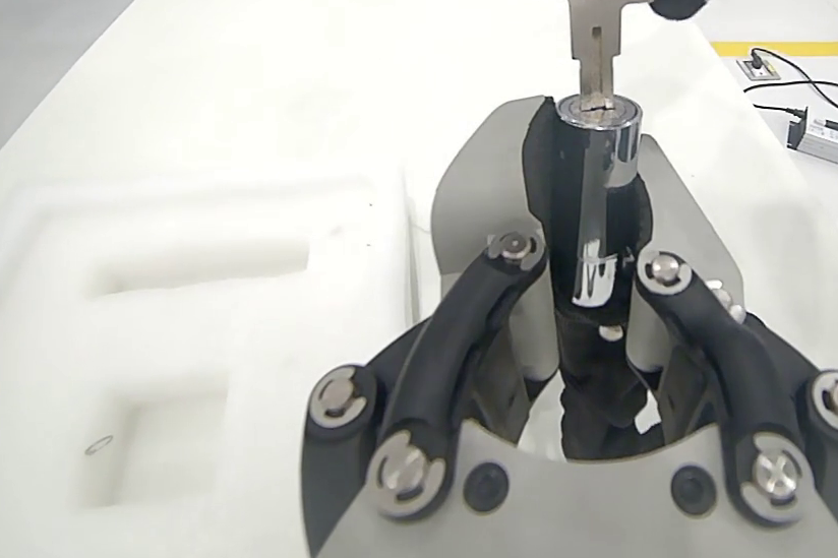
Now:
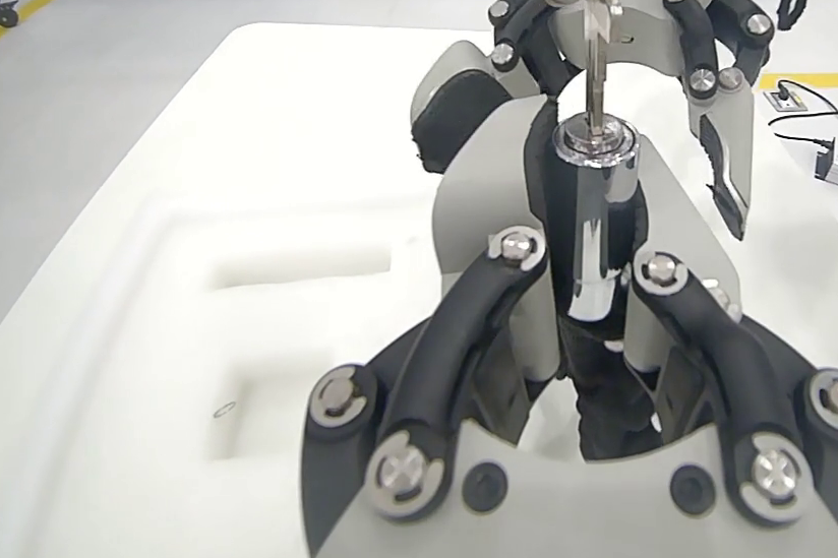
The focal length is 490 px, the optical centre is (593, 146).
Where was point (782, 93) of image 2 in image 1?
[755, 61]
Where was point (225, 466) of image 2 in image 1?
[102, 514]
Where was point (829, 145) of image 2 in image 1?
[801, 115]
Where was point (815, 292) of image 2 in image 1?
[797, 277]
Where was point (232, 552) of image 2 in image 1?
out of view
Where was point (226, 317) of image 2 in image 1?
[107, 330]
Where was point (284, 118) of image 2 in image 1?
[199, 88]
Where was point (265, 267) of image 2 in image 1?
[159, 267]
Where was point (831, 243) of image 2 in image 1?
[813, 222]
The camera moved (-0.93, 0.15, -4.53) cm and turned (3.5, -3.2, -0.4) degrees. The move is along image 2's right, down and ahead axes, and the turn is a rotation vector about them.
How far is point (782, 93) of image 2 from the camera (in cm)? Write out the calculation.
Same point in image 1: (755, 61)
Lens distortion: small
With the camera's turn undone = (755, 61) rotated by (-3.5, 3.2, 0.4) degrees = (785, 91)
Disparity in x = 785 - 782 = 3 px, too small to triangulate
Estimated depth ≈ 176.2 cm
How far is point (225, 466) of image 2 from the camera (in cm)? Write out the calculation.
Same point in image 1: (102, 514)
Lens distortion: too large to triangulate
Estimated depth ≈ 20.4 cm
